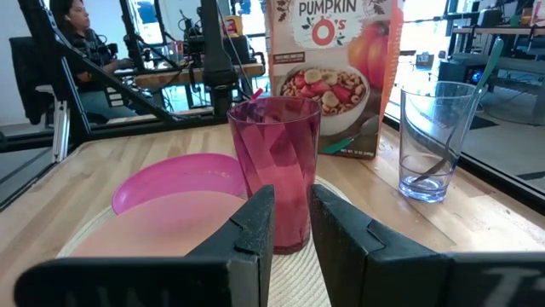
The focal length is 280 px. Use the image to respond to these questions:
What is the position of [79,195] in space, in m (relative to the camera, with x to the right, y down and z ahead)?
(-0.319, 0.069, 0.454)

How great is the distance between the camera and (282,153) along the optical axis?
0.237 meters

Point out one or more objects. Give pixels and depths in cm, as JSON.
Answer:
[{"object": "teal-handled spoon", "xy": [492, 60], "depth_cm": 28.4}]

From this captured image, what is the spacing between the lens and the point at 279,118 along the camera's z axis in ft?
0.989

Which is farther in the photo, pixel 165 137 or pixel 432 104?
pixel 165 137

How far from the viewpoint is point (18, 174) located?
54.9cm

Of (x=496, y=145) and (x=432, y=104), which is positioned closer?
(x=432, y=104)

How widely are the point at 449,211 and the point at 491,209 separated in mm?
54

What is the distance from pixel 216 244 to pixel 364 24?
1.418 feet

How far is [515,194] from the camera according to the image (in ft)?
1.205

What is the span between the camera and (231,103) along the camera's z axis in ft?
2.409

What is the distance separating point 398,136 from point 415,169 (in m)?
0.236

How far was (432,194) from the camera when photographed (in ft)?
1.181

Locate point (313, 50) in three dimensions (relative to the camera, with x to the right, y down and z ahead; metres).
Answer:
(0.069, -0.169, 0.448)

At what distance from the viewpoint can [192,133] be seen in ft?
2.261

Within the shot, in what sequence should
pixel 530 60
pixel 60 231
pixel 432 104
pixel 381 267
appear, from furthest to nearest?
pixel 530 60 > pixel 60 231 > pixel 432 104 > pixel 381 267

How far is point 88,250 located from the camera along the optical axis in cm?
24.4

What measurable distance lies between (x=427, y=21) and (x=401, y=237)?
4884 millimetres
